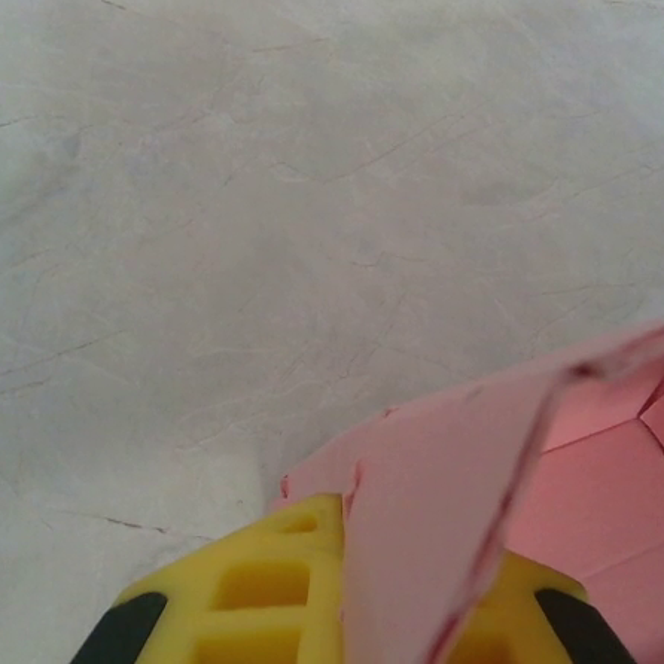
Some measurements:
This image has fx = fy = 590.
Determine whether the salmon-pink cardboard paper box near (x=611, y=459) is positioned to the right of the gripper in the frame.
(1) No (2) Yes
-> (2) Yes
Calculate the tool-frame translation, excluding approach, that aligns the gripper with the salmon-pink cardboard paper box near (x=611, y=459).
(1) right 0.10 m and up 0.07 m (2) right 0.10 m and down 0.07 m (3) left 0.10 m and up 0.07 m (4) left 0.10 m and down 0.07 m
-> (2) right 0.10 m and down 0.07 m
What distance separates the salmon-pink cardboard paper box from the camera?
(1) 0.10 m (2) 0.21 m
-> (2) 0.21 m
